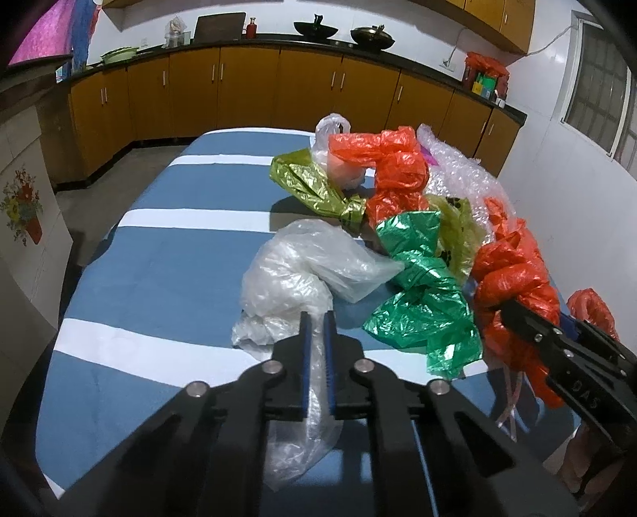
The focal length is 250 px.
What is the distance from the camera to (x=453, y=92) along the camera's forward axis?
119.6cm

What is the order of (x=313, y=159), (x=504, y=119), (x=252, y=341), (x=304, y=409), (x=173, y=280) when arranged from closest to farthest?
(x=304, y=409)
(x=252, y=341)
(x=173, y=280)
(x=313, y=159)
(x=504, y=119)

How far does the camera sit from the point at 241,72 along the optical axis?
3.720 feet

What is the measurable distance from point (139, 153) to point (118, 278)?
6.186ft

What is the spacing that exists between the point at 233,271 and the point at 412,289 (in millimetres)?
131

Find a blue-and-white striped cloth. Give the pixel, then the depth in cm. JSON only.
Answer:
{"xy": [159, 278], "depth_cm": 15.2}

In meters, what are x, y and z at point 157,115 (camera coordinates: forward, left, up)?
(1.241, 1.148, 1.037)

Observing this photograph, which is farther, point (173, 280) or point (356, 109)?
point (356, 109)

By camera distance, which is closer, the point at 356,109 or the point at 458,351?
the point at 458,351

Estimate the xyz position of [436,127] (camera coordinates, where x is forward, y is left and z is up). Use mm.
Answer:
(1413, -853, 957)

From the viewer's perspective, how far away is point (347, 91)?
4.163ft

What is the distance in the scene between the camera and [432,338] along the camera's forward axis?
0.145m

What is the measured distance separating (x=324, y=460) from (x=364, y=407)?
0.065m

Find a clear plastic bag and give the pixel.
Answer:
(294, 271)

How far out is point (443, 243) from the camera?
7.03 inches

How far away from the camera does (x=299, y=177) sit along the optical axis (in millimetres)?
206

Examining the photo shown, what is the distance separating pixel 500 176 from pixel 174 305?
2.401 m

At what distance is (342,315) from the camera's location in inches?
6.28

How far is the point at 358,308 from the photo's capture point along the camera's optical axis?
6.53 inches
